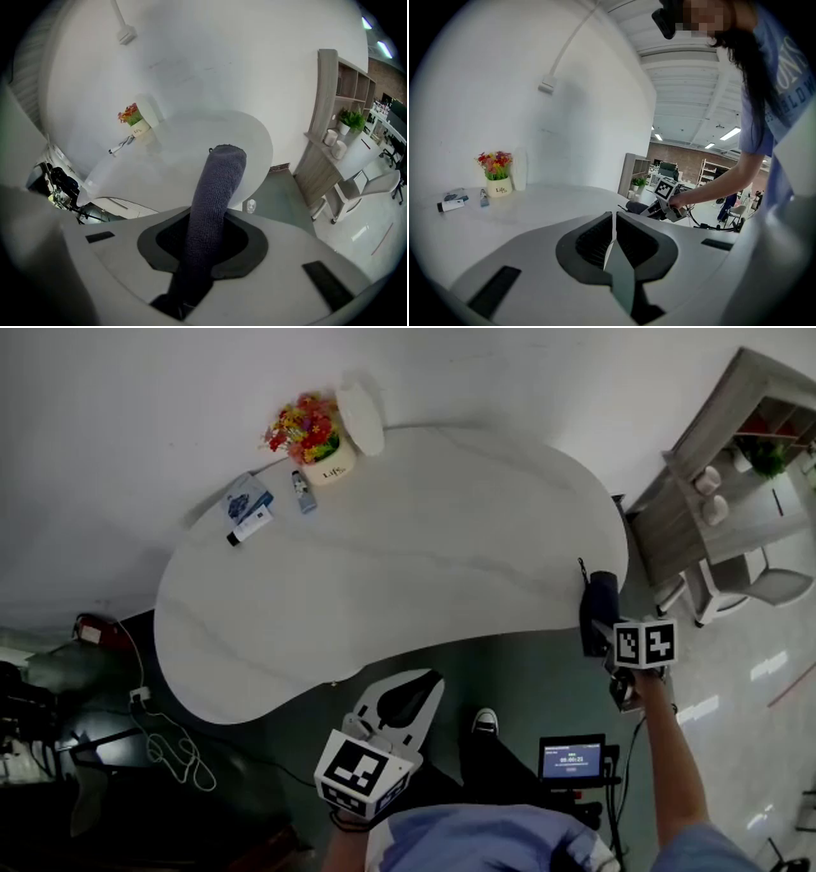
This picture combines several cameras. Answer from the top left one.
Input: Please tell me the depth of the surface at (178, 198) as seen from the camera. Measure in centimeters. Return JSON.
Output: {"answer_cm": 15.6}
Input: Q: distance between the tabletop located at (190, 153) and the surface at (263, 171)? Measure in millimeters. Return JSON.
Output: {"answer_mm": 165}
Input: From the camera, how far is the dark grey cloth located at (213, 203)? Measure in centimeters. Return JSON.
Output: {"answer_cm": 7.9}
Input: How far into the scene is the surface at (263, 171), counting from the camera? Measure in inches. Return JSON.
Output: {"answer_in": 5.8}
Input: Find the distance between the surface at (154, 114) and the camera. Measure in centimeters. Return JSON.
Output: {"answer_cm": 51.4}
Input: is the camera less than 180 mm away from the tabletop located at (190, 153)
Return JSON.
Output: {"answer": false}
